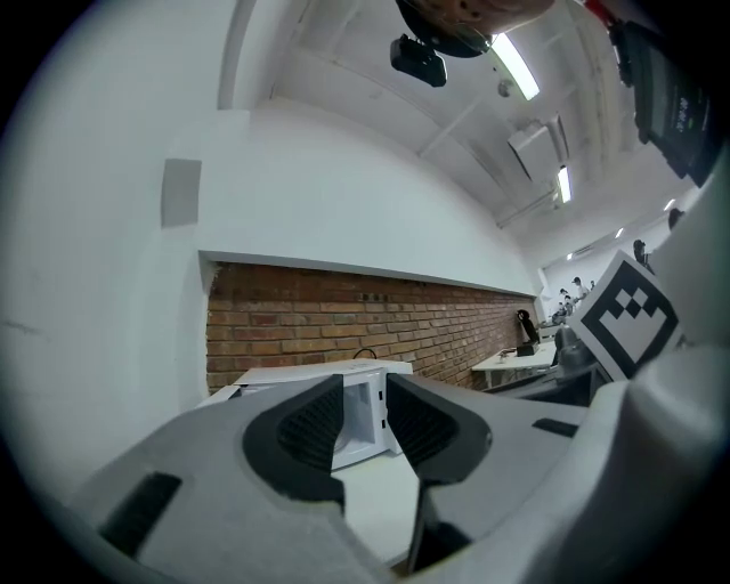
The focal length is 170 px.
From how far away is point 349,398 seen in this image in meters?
0.50

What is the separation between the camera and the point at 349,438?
40.1 cm

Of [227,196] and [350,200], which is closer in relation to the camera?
[227,196]

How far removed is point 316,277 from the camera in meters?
0.82

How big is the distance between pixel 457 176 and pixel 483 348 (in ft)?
8.10

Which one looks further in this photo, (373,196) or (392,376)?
(373,196)

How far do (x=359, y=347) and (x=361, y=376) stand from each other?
42.3 centimetres

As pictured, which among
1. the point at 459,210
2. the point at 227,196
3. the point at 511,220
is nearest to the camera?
the point at 227,196

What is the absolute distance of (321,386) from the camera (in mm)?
95

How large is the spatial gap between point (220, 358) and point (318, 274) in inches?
22.22

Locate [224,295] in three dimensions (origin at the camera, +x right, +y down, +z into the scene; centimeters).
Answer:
(-58.2, 2.2, 58.9)

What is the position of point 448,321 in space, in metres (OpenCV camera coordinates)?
(0.629, 0.232, 1.227)

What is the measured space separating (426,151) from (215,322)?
2.61 metres

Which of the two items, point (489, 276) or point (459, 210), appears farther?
point (459, 210)

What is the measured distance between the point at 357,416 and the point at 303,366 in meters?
0.26

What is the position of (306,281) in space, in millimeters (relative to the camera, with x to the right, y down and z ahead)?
(-284, -45, 791)

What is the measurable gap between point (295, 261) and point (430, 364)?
97.1 cm

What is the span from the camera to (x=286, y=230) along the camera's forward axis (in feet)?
2.13

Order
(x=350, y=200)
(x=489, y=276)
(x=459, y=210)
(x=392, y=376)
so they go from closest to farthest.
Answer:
(x=392, y=376), (x=350, y=200), (x=489, y=276), (x=459, y=210)

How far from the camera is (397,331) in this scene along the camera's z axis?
3.147ft

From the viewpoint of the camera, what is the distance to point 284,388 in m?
0.09

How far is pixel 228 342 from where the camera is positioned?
0.55 meters

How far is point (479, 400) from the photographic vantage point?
0.212 feet
